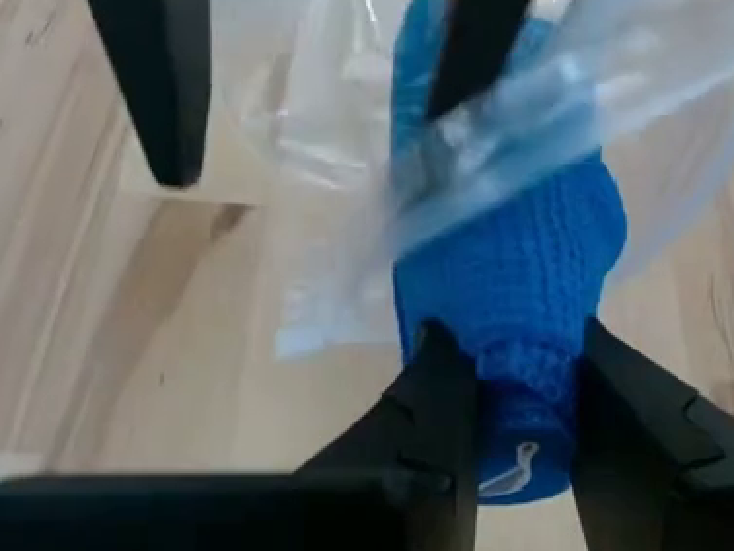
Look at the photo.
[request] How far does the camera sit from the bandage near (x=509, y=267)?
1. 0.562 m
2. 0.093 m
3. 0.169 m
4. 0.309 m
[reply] 2
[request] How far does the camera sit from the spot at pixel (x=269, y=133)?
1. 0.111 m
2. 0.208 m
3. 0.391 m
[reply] 2
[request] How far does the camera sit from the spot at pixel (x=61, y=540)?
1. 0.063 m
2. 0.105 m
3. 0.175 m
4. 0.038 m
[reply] 4
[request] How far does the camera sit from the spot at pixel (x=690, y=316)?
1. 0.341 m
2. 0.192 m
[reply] 2
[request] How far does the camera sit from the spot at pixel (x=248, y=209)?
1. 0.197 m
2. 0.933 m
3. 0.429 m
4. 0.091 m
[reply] 1
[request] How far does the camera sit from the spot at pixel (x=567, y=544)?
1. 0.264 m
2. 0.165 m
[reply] 2
